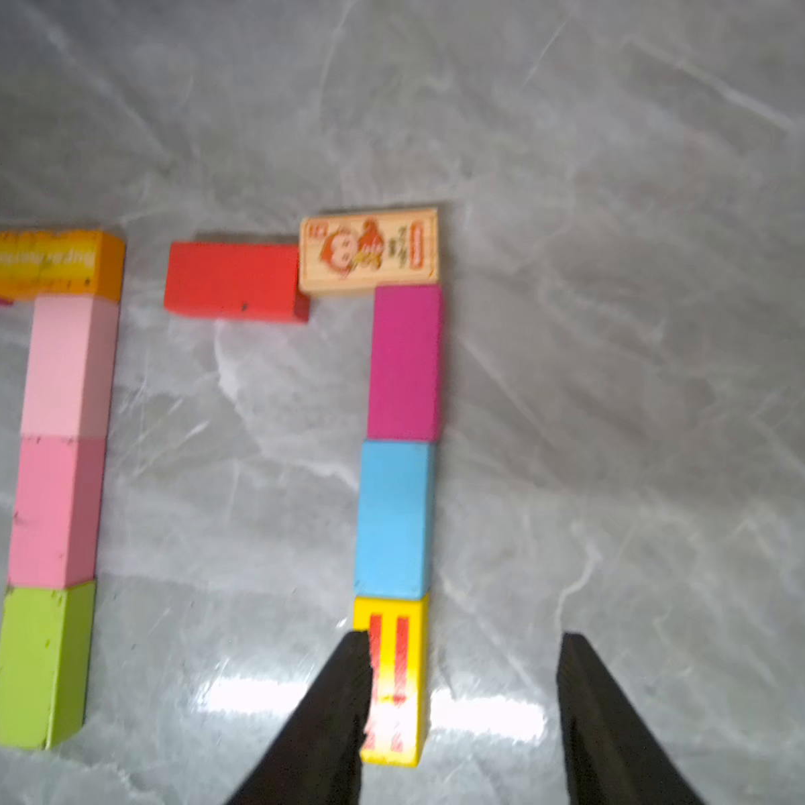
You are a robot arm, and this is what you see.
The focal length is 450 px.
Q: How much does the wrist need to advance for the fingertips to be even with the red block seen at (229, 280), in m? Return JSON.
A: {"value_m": 0.134}
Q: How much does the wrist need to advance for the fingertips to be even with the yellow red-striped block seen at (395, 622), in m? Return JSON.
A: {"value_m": 0.060}
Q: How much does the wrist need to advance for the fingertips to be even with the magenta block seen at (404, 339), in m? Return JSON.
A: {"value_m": 0.114}
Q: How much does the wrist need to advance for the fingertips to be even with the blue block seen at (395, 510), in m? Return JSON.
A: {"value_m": 0.082}
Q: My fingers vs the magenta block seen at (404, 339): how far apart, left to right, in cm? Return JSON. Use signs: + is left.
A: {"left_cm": 2.6}
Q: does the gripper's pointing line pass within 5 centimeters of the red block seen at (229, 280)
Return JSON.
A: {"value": false}
